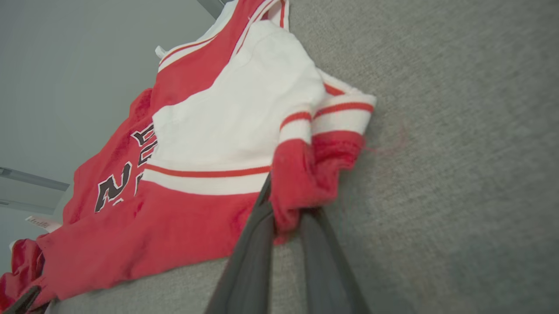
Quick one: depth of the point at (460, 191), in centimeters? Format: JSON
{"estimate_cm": 7.0}
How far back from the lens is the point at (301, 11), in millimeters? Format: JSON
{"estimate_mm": 155}
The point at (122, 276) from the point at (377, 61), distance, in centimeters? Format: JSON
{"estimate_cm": 19.8}
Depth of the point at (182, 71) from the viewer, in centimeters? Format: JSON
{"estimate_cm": 21.0}
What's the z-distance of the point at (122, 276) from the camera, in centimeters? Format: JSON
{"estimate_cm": 13.6}
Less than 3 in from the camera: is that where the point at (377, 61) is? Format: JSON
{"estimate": false}
